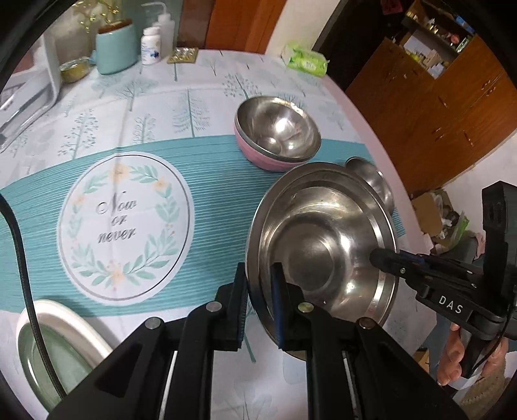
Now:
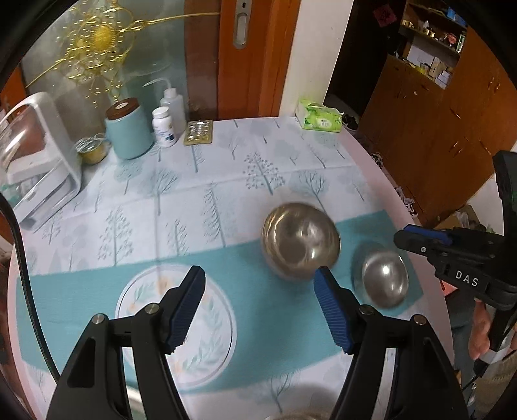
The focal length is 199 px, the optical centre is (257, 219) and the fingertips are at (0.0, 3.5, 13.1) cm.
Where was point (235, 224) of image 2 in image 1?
[207, 120]
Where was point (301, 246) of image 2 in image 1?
[278, 135]
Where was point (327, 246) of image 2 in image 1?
[306, 140]
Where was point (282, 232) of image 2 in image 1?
[257, 119]
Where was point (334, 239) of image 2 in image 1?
[314, 135]
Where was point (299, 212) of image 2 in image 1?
[277, 104]
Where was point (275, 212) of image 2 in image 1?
[251, 102]
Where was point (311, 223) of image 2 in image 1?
[291, 115]
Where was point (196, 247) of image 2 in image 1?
[163, 136]
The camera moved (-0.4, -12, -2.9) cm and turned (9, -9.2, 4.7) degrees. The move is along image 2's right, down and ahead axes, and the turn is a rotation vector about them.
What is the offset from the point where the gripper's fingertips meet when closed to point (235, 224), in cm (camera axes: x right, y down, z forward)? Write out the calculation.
Same point in image 1: (207, 120)
Lens distortion: too large to triangulate
Estimated depth ≈ 35.6 cm
Right of the camera = (x − centre x) × depth / focal length = (235 − 257) × 35.6 / 199 = -3.9 cm
Down from the camera = (y − centre y) × depth / focal length = (224 − 219) × 35.6 / 199 = 0.9 cm
Offset = (right, down, depth) − fingertips = (-3.9, 0.9, 35.6) − (0.0, 3.5, 13.1) = (-3.9, -2.6, 22.5) cm
Between the fingers? no
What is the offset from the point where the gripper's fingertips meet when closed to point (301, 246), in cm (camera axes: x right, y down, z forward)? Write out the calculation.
Same point in image 1: (278, 135)
Lens distortion: small
With the camera's turn undone = (278, 135) rotated by (-9, 9.2, -4.7) degrees = (304, 165)
Disparity in y = 165 − 246 = -81 px
Pixels from centre = 165 − 219 = -54 px
Depth = (focal length × move down − pixels from centre × move ahead) / disparity = (199 × (-12) − (-54) × (-2.9)) / (-81) = (-2388 − 156.6) / (-81) = -2544.6 / (-81) = 31.4 cm
Right of the camera ≈ 7.2 cm
Down from the camera ≈ 4.4 cm
Offset = (right, down, depth) − fingertips = (7.2, 4.4, 31.4) − (0.0, 3.5, 13.1) = (7.2, 0.9, 18.3) cm
Between the fingers? no
